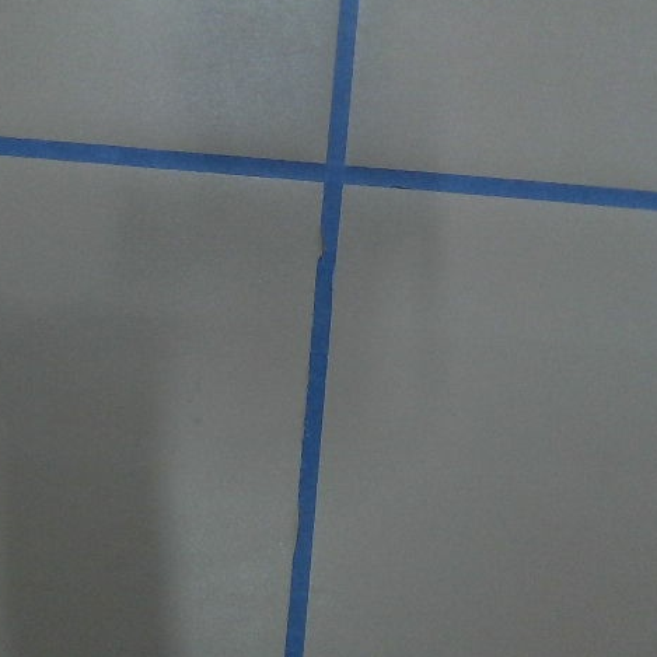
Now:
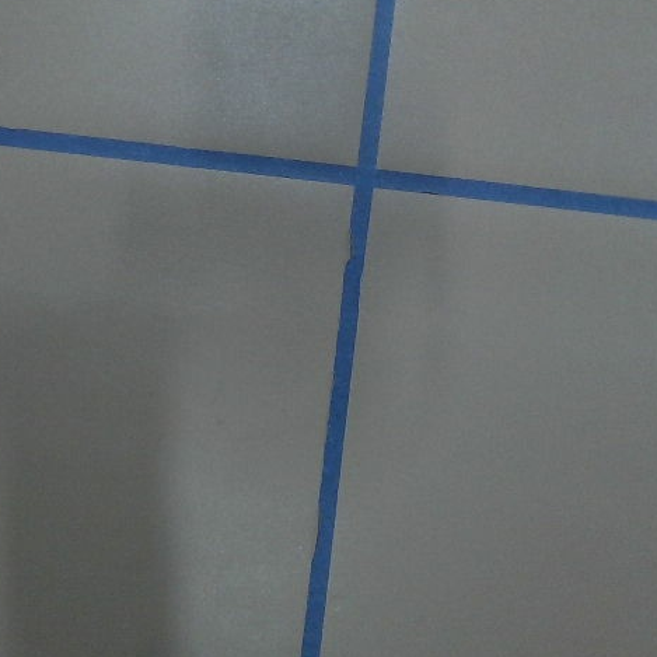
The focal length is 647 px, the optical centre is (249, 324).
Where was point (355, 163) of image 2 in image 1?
[323, 160]
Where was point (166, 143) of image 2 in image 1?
[135, 146]
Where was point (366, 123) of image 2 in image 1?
[334, 120]
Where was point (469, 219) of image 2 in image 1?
[440, 212]
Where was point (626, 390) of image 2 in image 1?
[601, 377]
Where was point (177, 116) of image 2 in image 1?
[146, 119]
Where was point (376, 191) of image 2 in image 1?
[345, 187]
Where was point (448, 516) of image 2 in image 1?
[428, 508]
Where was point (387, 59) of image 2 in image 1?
[353, 56]
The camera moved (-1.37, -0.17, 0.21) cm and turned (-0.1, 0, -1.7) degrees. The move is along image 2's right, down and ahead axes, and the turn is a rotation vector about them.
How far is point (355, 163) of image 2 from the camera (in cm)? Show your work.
Match in image 1: (323, 160)
Lens distortion: small
Without the rotation = (323, 160) rotated by (0.1, 0, 1.7) degrees = (328, 161)
Shift in x = 328 - 355 = -27 px
Pixels from centre = 328 - 249 = 79 px
Depth = (focal length × move right - pixels from centre × move ahead) / shift = (647 × (-1.37) - 79 × 0.21) / (-27) = (-886.39 - 16.59) / (-27) = -902.98 / (-27) = 33.4 cm
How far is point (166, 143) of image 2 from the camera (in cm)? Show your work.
Match in image 1: (135, 146)
Lens distortion: small
Without the rotation = (135, 146) rotated by (0.1, 0, 1.7) degrees = (140, 141)
Shift in x = 140 - 166 = -26 px
Pixels from centre = 140 - 249 = -109 px
Depth = (focal length × move right - pixels from centre × move ahead) / shift = (647 × (-1.37) - (-109) × 0.21) / (-26) = (-886.39 - (-22.89)) / (-26) = -863.5 / (-26) = 33.2 cm
